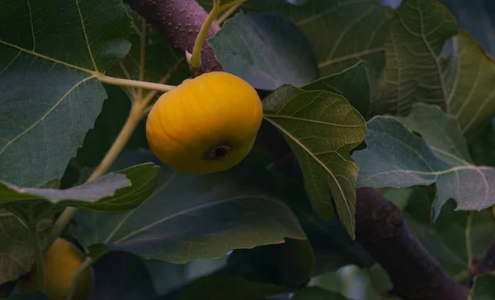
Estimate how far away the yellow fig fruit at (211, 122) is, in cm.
54.5
